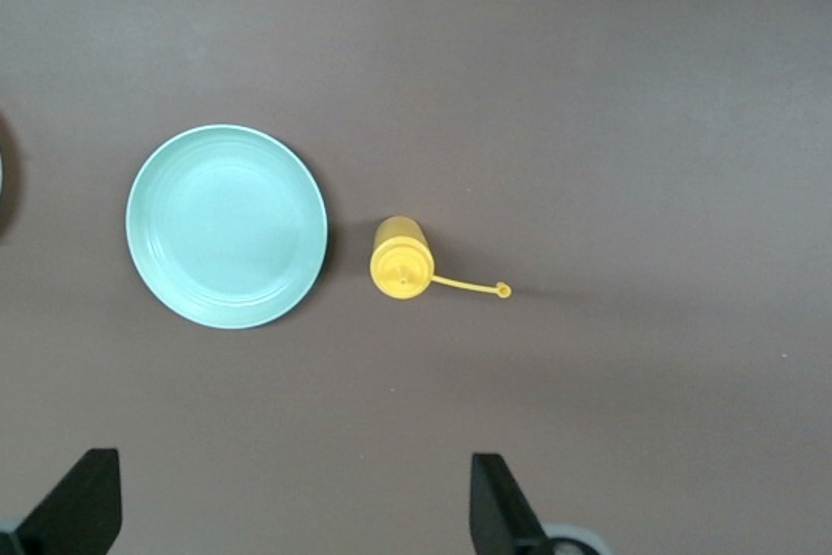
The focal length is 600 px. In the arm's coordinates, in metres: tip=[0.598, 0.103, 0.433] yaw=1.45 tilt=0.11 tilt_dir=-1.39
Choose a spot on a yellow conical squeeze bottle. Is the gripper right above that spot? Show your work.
Yellow conical squeeze bottle: at (403, 275)
Where the gripper would land: (370, 242)
Gap right in the picture ≈ 0.031 m
Gap up in the picture ≈ -0.004 m
Picture right, in the arm's axes = (cos(yaw), sin(yaw)) = (cos(1.45), sin(1.45)) = (0.121, 0.993)
Picture up, in the arm's axes = (-sin(yaw), cos(yaw)) = (-0.993, 0.121)
Move = gap right * picture right + gap up * picture up = 0.031 * (0.121, 0.993) + (-0.004) * (-0.993, 0.121) = (0.008, 0.030) m
New position = tip + move = (0.598, 0.103) + (0.008, 0.030) = (0.606, 0.133) m
Distance to move = sqrt(0.008^2 + 0.030^2) = 0.031 m
Lined up (within 0.02 m)? 0.031 >= 0.02, so no
